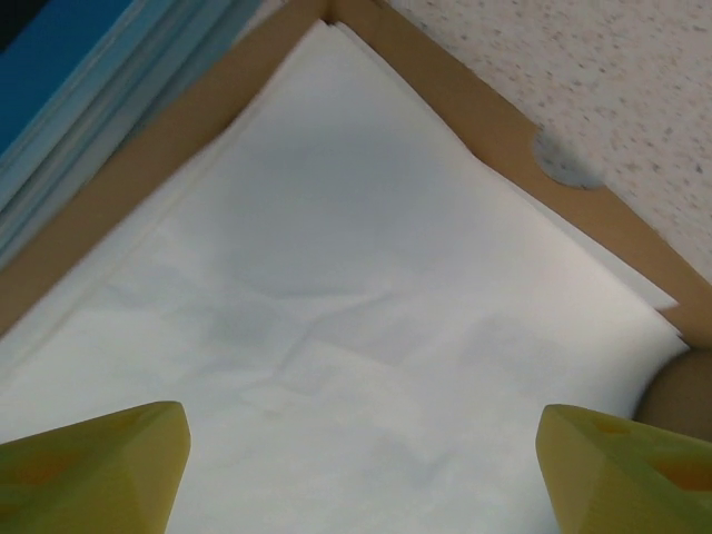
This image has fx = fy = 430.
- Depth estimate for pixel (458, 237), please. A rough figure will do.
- 18 centimetres
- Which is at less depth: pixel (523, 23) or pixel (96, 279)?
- pixel (96, 279)
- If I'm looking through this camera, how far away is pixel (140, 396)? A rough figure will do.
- 14 centimetres
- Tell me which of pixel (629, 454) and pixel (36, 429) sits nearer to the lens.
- pixel (629, 454)
